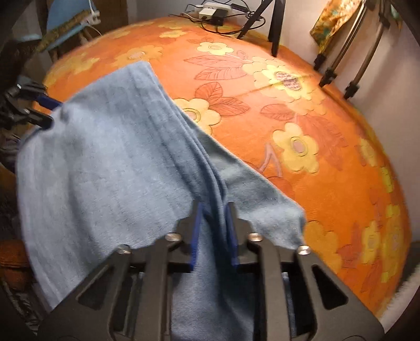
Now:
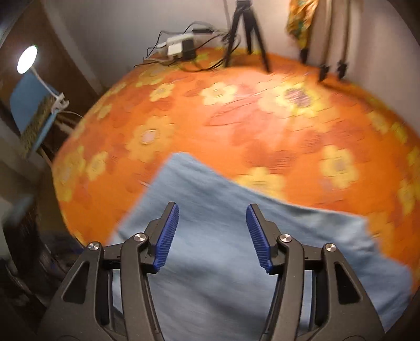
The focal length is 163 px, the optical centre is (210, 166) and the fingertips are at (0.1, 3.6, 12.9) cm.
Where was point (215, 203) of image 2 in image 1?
[138, 101]
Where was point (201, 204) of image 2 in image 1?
[129, 100]
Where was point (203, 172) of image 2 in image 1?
[150, 79]
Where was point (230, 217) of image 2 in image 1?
[143, 120]
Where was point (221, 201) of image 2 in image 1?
[144, 101]
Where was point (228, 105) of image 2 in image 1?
[214, 56]
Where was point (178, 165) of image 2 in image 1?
[135, 69]
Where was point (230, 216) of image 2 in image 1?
[144, 119]
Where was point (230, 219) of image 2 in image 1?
[142, 122]
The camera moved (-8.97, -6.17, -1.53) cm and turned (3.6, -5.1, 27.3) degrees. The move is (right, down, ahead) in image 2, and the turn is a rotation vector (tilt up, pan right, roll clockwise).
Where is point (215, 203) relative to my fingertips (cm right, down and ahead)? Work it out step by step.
Match in image 1: (138, 101)
Lens distortion: too large to triangulate
Depth by eye ≈ 17.4 cm
Right of the camera ≈ 0.6 cm
Down from the camera ≈ 4.1 cm
Offset = (right, down, depth) − fingertips = (0.6, 4.1, 17.4) − (0.1, 3.6, 12.9) = (0.5, 0.5, 4.5) cm
Between the fingers? no
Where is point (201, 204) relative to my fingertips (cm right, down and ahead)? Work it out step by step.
Match in image 1: (129, 100)
Lens distortion: too large to triangulate
Depth by eye ≈ 17.4 cm
Right of the camera = (x − centre x) × depth ÷ focal length = (201 − 210) × 17.4 ÷ 163 = -1.0 cm
Down from the camera = (y − centre y) × depth ÷ focal length = (204 − 166) × 17.4 ÷ 163 = 4.1 cm
Offset = (right, down, depth) − fingertips = (-1.0, 4.1, 17.4) − (0.1, 3.6, 12.9) = (-1.1, 0.5, 4.5) cm
Between the fingers? no
